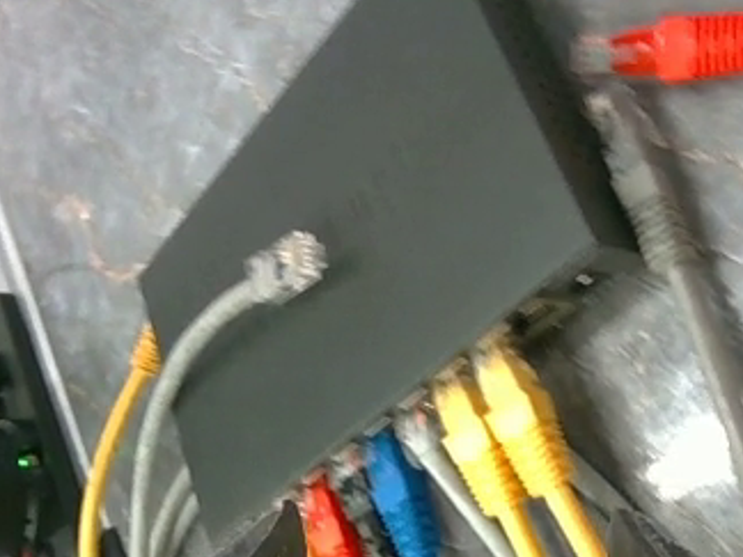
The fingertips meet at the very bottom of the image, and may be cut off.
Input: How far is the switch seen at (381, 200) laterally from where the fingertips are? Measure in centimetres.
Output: left: 1.9 centimetres
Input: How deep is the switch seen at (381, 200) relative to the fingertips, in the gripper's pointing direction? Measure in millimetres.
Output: 103 millimetres
